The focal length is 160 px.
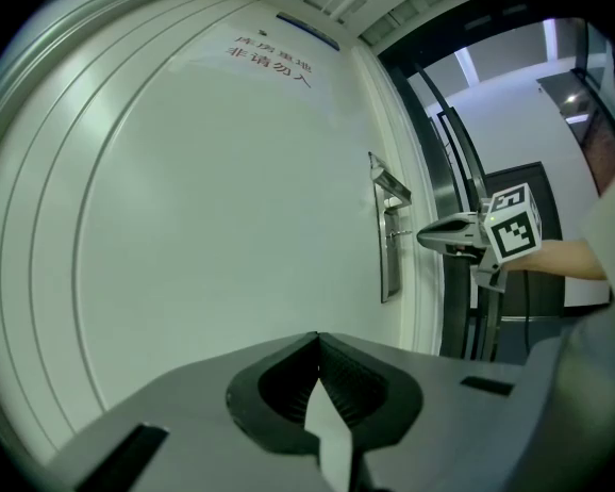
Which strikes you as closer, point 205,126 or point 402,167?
point 205,126

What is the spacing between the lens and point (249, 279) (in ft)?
0.556

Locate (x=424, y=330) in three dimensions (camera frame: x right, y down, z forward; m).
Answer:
(0.282, 0.207, 0.306)

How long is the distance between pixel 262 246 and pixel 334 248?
10.8 centimetres

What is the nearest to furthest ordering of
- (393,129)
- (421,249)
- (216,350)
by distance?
(216,350) < (421,249) < (393,129)

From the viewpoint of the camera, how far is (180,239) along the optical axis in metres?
0.138

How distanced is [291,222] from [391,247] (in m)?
0.221

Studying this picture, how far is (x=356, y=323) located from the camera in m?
0.242

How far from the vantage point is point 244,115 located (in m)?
0.187

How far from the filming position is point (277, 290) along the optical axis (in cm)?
18.4

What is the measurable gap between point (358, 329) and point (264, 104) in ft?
1.308

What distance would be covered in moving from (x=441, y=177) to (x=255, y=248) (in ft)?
2.470

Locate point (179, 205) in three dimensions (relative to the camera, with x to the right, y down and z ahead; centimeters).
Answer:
(-13.3, -4.3, 14.1)

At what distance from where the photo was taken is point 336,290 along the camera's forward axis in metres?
0.229

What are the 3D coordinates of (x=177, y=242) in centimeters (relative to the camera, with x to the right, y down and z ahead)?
(-12.9, -0.4, 13.7)

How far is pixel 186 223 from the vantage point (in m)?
0.143

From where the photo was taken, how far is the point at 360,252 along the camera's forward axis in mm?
267

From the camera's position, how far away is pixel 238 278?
0.164 meters

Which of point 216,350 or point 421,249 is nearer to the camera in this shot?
point 216,350

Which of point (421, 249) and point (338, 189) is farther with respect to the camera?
point (421, 249)

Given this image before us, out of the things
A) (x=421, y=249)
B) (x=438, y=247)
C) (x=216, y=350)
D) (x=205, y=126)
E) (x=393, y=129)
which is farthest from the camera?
(x=393, y=129)

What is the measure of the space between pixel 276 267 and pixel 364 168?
277 mm

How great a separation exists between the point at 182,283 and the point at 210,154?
14.6cm
